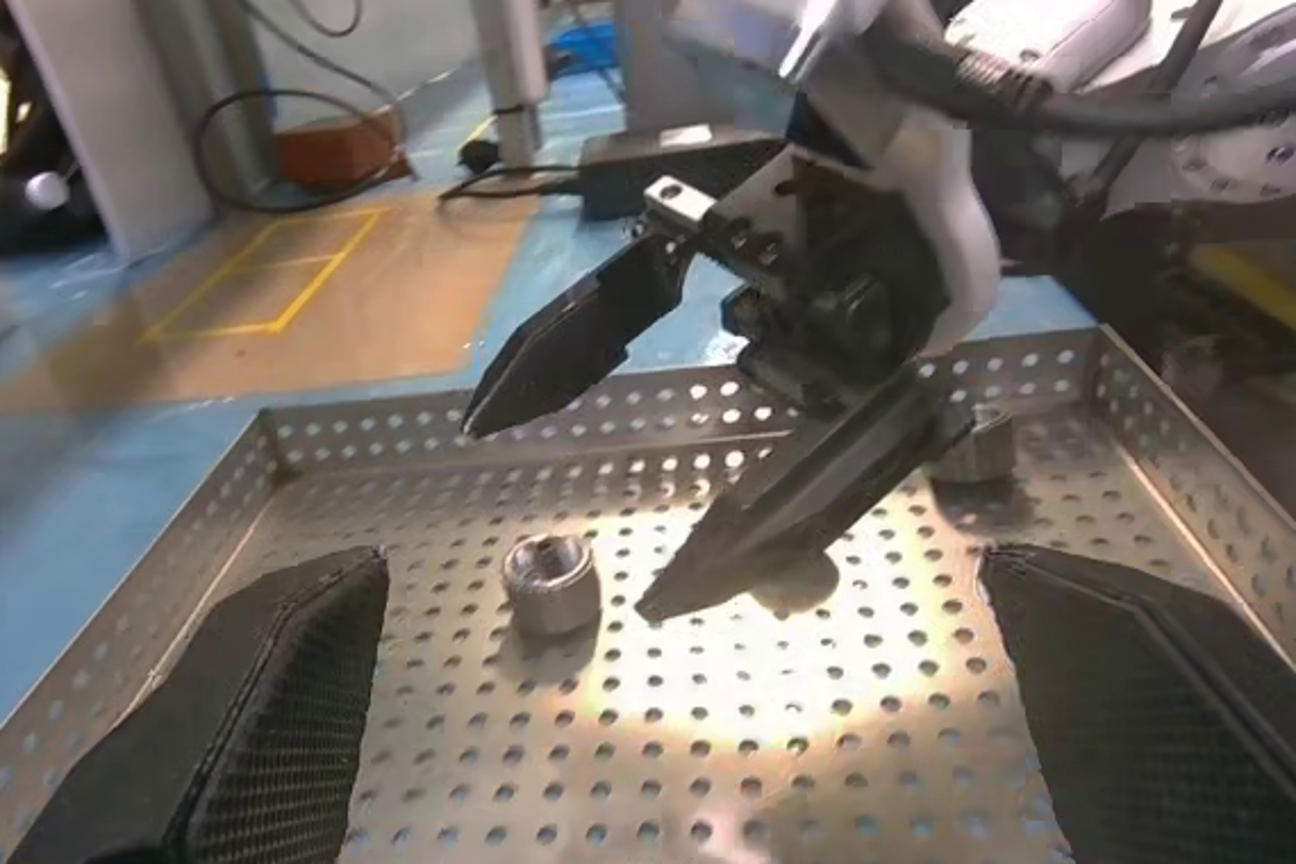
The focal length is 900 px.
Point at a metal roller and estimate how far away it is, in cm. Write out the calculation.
Position in the image: (551, 583)
Edges: (543, 534), (560, 638)
Size in the image = √((560 − 543)² + (638 − 534)²) = 105 px
Real size ≈ 3.8 cm
Depth = focal length × real size ÷ size in the image = 900 × 3.8 ÷ 105 = 32.6 cm
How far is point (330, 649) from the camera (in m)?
0.085
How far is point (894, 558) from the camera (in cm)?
33.5
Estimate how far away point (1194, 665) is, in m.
0.070
